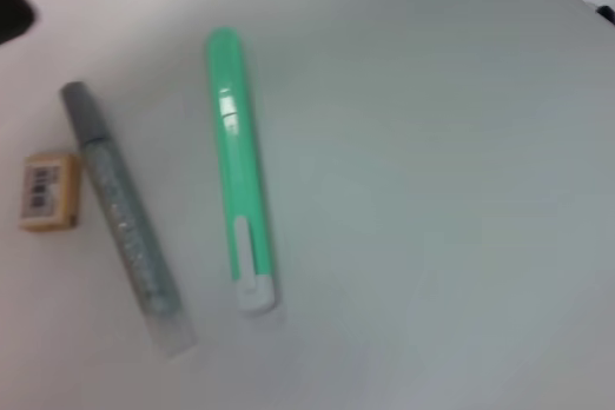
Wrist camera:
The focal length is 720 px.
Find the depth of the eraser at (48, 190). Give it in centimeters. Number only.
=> 31.0
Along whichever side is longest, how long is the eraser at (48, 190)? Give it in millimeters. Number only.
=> 34
